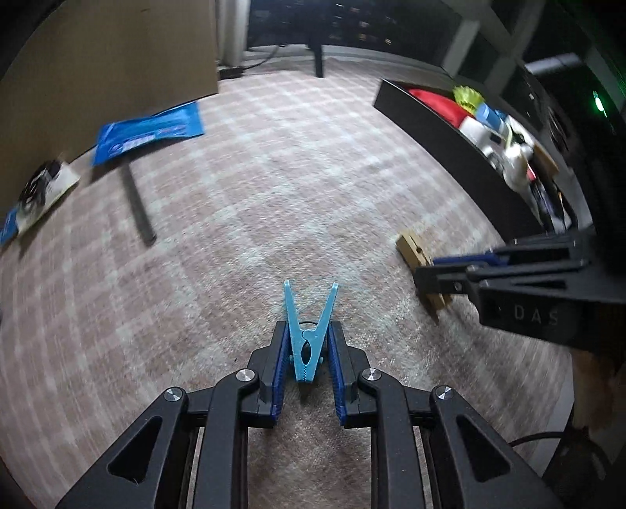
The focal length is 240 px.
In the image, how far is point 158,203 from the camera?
5.98 inches

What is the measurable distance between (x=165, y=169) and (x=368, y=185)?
0.573ft

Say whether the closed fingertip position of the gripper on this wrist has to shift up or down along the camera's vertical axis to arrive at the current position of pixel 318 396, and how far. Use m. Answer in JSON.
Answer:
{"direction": "down", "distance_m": 0.036}

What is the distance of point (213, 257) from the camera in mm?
141

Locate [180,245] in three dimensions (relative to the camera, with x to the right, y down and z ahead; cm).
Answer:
(-8.4, -1.2, 14.0)

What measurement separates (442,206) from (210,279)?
20.5cm

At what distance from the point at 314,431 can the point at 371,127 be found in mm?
290

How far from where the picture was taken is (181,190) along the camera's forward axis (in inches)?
6.29

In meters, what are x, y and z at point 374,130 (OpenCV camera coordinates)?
(0.075, -0.153, 0.239)

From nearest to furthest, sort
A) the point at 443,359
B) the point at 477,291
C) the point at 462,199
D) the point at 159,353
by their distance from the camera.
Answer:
1. the point at 477,291
2. the point at 159,353
3. the point at 443,359
4. the point at 462,199

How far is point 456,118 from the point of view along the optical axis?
0.227m

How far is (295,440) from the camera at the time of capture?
0.102 meters

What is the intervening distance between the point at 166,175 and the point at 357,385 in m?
0.199

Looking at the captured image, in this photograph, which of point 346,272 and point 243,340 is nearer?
point 243,340

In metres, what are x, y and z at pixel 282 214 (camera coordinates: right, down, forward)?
(-0.018, -0.034, 0.163)

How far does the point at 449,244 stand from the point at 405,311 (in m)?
0.080

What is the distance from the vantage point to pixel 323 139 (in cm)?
21.2

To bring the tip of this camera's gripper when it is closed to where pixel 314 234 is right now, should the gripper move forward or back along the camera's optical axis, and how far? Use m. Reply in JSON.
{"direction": "forward", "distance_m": 0.029}

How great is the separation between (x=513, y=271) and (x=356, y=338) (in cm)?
9.2

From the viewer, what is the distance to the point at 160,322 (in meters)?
0.117

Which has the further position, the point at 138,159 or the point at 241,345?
the point at 138,159

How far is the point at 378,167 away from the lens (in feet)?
0.673

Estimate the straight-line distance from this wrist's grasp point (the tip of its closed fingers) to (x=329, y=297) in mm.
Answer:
20

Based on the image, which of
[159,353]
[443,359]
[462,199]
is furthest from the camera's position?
[462,199]

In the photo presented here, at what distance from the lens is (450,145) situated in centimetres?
21.0

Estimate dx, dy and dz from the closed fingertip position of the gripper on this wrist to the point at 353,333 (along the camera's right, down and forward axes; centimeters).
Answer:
(2.5, 0.6, 0.3)

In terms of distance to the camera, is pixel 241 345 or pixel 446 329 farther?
pixel 446 329
